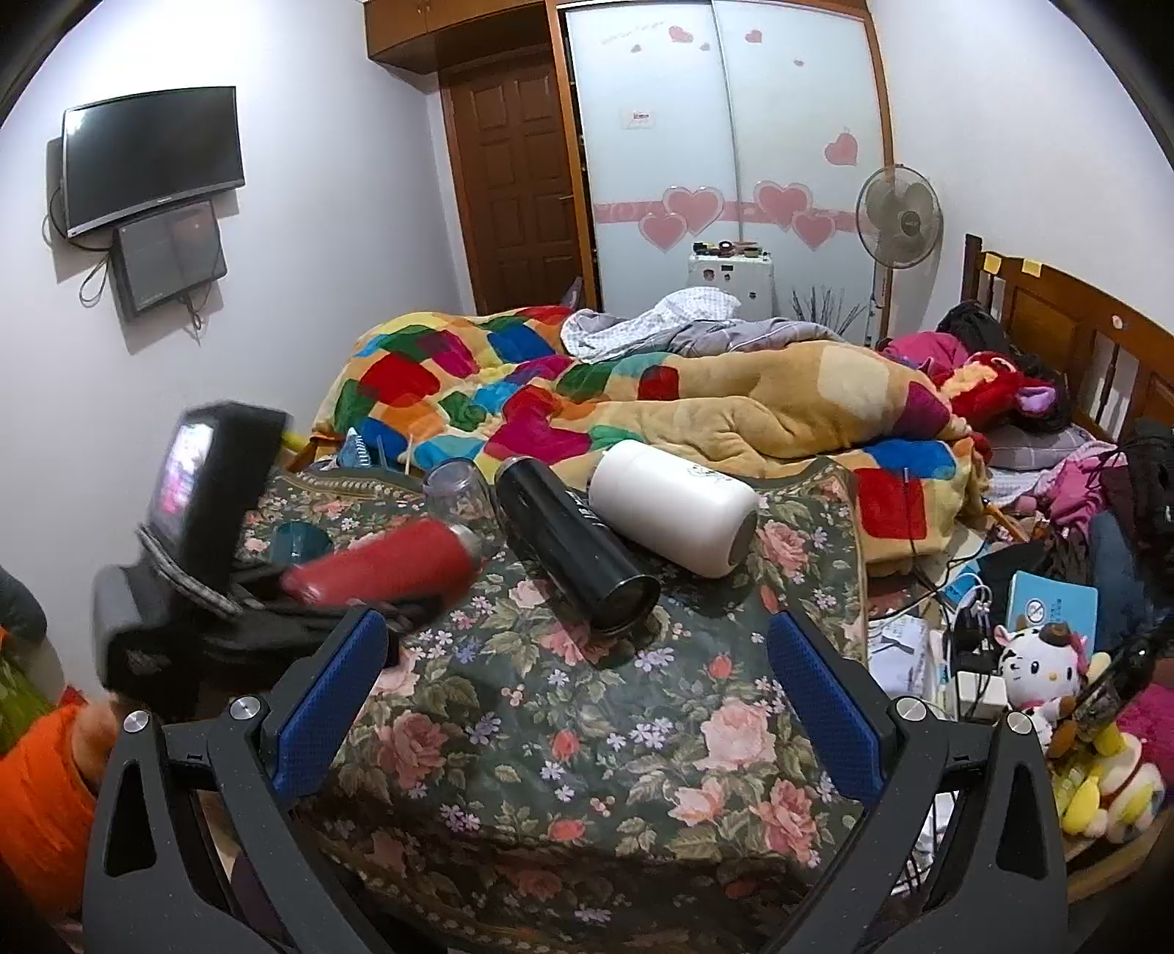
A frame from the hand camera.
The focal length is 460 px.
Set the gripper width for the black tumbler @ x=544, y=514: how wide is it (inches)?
2.4in
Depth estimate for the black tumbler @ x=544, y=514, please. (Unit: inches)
14.9in
